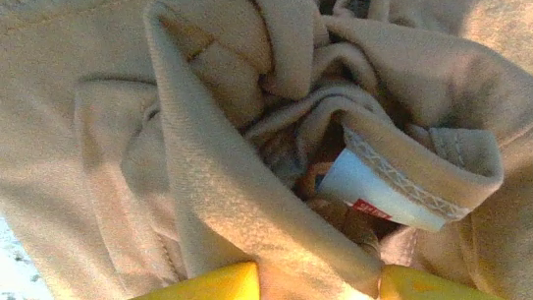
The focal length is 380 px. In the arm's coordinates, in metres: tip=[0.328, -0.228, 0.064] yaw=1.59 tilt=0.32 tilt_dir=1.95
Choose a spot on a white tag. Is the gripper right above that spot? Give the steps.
White tag: at (378, 194)
Where the gripper would land: (319, 284)
Offset right in the picture ≈ 0.014 m
Offset up in the picture ≈ 0.022 m
Picture right, in the arm's axes = (cos(yaw), sin(yaw)) = (cos(1.59), sin(1.59)) = (-0.019, 1.000)
Picture up, in the arm's axes = (-sin(yaw), cos(yaw)) = (-1.000, -0.019)
Move = offset right * picture right + offset up * picture up = 0.014 * (-0.019, 1.000) + 0.022 * (-1.000, -0.019) = (-0.022, 0.014) m
Target = tip + move = (0.328, -0.228) + (-0.022, 0.014) = (0.306, -0.214) m
Length of the move = sqrt((-0.022)^2 + 0.014^2) = 0.026 m
Lined up (within 0.02 m)? 0.026 >= 0.02, so no
